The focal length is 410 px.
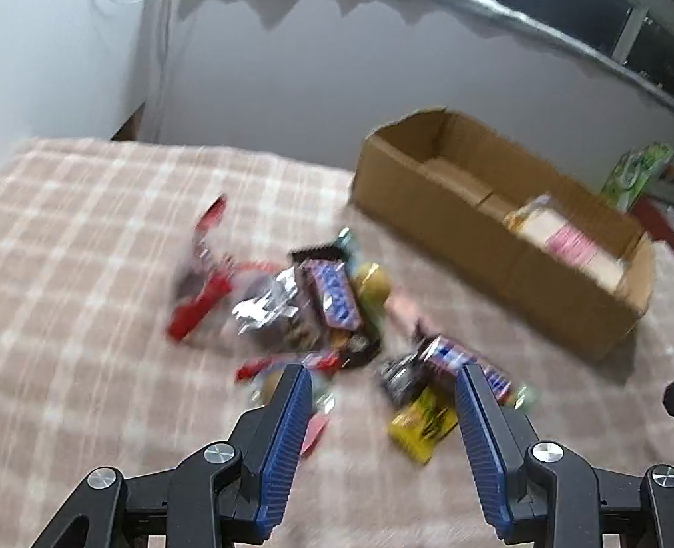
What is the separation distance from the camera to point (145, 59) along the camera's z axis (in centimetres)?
63.3

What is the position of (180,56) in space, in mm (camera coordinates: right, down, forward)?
(-303, -401, 652)

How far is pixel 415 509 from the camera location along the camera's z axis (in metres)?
0.17

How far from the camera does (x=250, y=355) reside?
0.22m

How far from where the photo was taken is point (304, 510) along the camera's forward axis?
0.16 m

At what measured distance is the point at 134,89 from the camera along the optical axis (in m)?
0.63

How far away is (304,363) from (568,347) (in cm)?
20.4

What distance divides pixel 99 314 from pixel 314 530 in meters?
0.17

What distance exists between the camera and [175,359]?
8.12 inches

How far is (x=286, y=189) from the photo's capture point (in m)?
0.34

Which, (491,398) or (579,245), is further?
(579,245)

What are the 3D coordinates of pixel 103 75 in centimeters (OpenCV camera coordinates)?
(-35.9, -29.0, 49.0)

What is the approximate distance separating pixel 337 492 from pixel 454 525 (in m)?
0.06

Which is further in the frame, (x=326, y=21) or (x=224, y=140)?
(x=224, y=140)

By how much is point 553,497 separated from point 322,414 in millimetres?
153

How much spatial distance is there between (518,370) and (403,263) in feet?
0.38

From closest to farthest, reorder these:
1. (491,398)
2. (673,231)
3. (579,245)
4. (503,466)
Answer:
(503,466)
(491,398)
(579,245)
(673,231)

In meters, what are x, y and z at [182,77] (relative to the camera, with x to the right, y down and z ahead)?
(-0.305, -0.370, 0.683)

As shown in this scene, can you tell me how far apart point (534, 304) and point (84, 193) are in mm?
362

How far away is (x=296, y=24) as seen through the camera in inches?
24.90

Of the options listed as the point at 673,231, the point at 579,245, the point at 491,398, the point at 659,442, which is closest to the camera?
the point at 491,398

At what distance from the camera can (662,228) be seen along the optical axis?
712 mm

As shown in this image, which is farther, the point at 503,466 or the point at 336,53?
the point at 336,53
